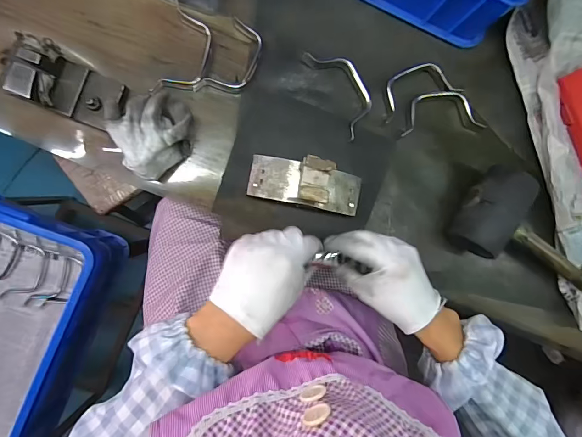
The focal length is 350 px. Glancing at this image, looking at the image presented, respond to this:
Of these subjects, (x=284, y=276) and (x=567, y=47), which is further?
(x=567, y=47)

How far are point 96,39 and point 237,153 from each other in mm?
230

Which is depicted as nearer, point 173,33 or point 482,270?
point 173,33

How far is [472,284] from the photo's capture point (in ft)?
1.697

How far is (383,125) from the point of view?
49.1cm

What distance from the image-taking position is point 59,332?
0.543m

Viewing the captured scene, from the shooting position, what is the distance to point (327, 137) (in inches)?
19.03

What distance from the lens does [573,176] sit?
52.8 cm

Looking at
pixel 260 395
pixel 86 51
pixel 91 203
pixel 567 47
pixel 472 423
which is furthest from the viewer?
pixel 91 203

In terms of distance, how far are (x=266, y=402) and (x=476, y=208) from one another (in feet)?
1.184

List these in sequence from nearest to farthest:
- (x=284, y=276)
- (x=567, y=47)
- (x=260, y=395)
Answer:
(x=260, y=395), (x=284, y=276), (x=567, y=47)

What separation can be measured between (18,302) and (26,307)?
0.017 meters

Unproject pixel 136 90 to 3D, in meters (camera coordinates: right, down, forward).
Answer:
(-0.197, -0.163, 0.449)

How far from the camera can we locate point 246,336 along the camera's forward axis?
322 millimetres

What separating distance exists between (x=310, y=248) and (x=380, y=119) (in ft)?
0.805

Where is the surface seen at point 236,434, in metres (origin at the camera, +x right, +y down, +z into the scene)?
(-0.038, 0.151, 0.246)

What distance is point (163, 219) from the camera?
1.880 ft

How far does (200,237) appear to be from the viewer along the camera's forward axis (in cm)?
54.9

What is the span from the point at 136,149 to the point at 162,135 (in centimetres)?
3.3

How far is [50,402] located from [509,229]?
31.63 inches

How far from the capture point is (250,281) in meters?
0.313

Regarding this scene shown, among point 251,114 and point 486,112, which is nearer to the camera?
point 251,114

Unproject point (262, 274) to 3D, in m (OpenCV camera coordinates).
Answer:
(-0.025, 0.049, 0.311)
